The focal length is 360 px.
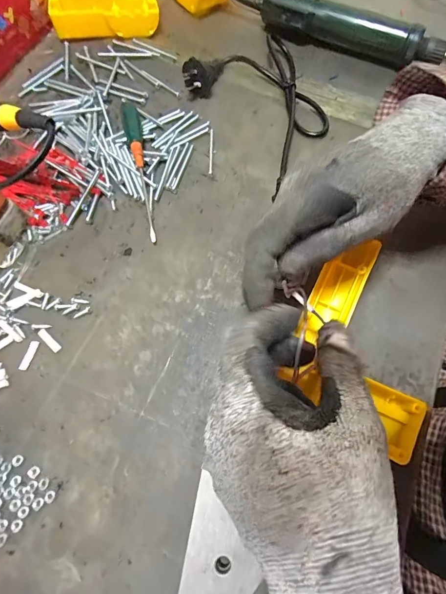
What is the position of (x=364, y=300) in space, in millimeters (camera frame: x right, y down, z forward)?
(121, 2, 292)

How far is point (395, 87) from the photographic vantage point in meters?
0.251

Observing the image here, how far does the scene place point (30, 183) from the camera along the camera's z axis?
0.344 m

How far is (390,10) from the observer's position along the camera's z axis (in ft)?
1.524

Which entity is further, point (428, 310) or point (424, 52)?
point (424, 52)

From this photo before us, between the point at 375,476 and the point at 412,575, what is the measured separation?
0.317 m

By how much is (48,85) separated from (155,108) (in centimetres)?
11.6

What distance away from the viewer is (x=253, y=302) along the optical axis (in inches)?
8.50

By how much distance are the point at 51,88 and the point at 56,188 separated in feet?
0.440

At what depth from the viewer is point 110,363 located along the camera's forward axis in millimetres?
291

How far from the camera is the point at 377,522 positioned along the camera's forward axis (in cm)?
13.4

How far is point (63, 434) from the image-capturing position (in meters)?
0.274

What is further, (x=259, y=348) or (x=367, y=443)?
(x=259, y=348)

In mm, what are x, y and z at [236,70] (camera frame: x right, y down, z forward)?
(18, -252, 386)

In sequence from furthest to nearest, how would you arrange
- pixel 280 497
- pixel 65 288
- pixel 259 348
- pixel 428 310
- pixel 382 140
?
1. pixel 65 288
2. pixel 428 310
3. pixel 382 140
4. pixel 259 348
5. pixel 280 497

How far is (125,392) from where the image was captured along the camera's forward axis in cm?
28.3

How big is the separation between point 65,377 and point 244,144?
266 millimetres

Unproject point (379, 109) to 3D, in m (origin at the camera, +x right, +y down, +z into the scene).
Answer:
(0.123, -0.148, 0.262)

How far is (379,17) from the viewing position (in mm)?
356

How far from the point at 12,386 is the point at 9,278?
0.288 feet

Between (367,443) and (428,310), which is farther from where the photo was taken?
(428,310)

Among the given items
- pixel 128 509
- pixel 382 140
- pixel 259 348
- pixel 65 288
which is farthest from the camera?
pixel 65 288

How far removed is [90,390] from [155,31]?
40.0 cm
